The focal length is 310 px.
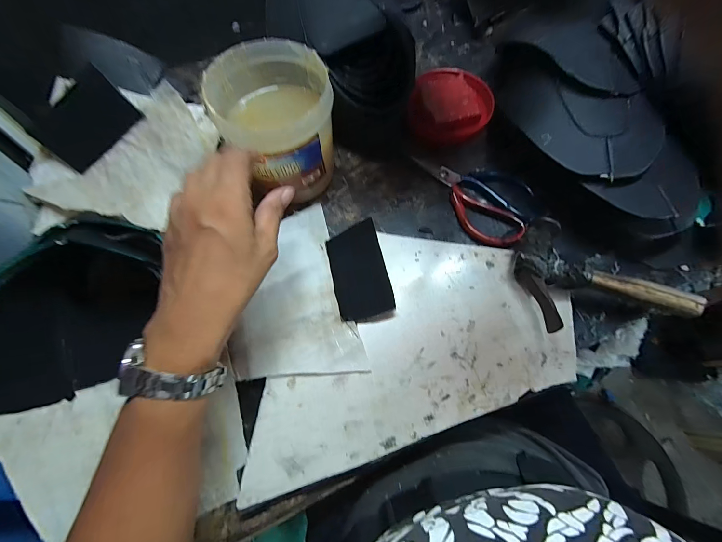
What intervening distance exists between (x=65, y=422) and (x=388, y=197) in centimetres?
40.3

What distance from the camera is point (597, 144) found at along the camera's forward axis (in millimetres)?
327

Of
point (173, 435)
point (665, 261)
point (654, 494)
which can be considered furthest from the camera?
point (654, 494)

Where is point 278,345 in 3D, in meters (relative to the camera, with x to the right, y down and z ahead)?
(-0.083, 0.076, 0.313)

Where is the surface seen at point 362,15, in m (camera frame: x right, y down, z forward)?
(0.001, -0.310, 0.375)

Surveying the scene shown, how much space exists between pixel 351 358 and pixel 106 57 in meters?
0.445

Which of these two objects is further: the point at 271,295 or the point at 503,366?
the point at 271,295

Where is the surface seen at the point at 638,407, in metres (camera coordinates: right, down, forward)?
(0.910, 0.447, 1.016)

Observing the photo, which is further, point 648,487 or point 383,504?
point 648,487

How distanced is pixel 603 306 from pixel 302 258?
0.346m

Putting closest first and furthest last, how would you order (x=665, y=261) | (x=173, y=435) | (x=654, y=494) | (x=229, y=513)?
(x=173, y=435) < (x=229, y=513) < (x=665, y=261) < (x=654, y=494)

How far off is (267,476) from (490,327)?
25.2cm

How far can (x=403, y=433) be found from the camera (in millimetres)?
283

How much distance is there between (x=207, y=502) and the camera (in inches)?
11.01

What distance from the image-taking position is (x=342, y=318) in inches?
12.62

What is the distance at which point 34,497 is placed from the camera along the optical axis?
0.252 meters

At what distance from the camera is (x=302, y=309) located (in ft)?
1.086

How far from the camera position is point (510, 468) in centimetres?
29.7

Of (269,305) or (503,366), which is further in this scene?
(269,305)

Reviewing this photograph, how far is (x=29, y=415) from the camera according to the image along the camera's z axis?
10.47 inches

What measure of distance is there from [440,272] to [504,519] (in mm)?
213

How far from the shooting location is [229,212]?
0.639 feet

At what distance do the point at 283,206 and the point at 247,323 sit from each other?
14.7 cm
